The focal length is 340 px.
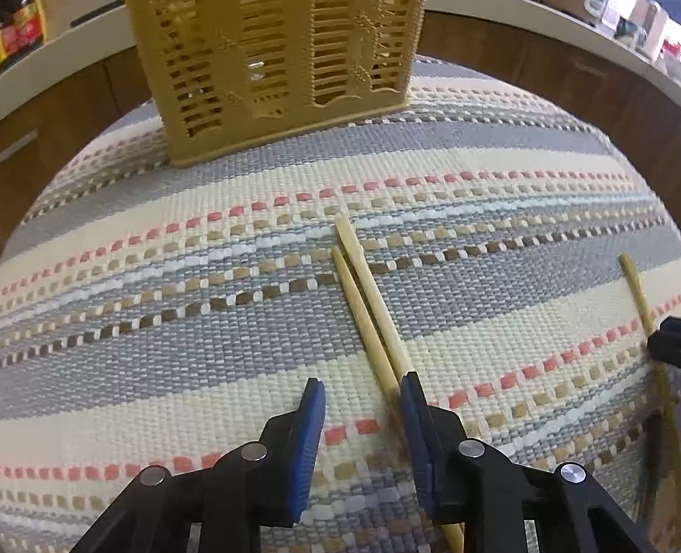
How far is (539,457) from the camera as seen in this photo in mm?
110

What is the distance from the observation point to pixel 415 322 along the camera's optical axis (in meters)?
0.145

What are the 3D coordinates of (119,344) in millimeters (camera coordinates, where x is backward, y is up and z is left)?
(-137, -30, 108)

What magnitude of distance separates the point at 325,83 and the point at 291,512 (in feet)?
0.733

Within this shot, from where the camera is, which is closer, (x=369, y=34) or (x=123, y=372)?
(x=123, y=372)

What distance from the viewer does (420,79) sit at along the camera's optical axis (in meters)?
0.279

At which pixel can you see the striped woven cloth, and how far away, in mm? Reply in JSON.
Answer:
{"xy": [171, 248], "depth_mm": 166}

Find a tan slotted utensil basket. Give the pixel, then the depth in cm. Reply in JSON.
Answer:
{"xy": [276, 39], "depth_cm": 15.7}

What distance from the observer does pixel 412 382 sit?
108mm

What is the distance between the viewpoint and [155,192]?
192 mm

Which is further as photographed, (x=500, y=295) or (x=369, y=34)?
(x=369, y=34)

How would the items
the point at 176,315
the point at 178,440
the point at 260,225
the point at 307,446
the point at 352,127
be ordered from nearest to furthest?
the point at 307,446, the point at 178,440, the point at 176,315, the point at 260,225, the point at 352,127

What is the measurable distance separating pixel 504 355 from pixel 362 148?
15.3 centimetres

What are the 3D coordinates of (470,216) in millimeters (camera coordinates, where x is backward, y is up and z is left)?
(-181, 35, -73)

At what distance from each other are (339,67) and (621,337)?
237mm

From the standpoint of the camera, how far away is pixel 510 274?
0.525 feet

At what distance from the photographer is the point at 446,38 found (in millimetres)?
365

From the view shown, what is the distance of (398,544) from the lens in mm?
94

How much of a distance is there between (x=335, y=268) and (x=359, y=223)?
3.1 centimetres
